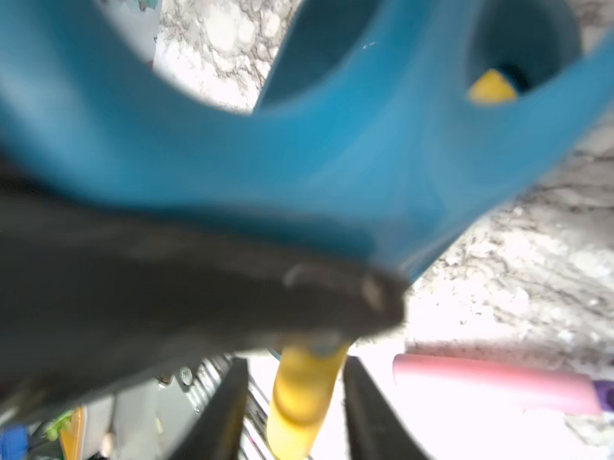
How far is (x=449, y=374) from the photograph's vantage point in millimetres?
174

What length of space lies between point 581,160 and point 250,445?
1.306 ft

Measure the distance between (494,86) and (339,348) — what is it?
15.7 centimetres

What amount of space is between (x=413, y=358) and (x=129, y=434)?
688 mm

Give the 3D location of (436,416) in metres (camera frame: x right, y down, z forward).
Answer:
(0.094, 0.128, 0.197)

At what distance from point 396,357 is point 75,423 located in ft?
2.527

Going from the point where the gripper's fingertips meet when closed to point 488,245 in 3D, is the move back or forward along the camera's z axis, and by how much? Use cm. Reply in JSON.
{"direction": "forward", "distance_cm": 8.0}

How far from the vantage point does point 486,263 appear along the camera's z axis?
0.578ft

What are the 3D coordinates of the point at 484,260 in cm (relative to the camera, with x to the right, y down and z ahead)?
(11.5, 1.8, 17.7)

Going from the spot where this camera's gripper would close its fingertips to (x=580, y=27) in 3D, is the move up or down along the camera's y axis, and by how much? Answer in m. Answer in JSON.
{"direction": "up", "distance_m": 0.152}

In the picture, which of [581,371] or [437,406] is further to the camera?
[437,406]

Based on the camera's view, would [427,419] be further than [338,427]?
No

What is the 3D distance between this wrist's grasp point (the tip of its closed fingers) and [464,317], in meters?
0.141

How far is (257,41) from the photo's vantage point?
0.942ft

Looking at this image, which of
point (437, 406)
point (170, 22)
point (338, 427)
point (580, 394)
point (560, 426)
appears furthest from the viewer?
point (170, 22)

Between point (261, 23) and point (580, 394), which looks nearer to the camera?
point (580, 394)

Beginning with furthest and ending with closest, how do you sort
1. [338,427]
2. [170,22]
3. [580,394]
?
[170,22]
[338,427]
[580,394]

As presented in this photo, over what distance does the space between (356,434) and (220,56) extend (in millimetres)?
389

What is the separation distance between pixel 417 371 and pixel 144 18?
2.182 feet

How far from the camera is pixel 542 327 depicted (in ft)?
0.532

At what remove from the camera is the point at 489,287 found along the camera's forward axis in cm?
17.6

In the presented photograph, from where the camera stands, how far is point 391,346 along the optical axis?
214 mm

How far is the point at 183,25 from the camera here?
1.231 ft

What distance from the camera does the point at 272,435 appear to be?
0.310 feet

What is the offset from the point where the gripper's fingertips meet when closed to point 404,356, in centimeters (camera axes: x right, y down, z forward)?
(7.3, 3.6, 10.0)

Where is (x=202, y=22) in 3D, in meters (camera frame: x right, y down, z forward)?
(-0.147, -0.270, 0.347)

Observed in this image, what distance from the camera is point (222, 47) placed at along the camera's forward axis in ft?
1.064
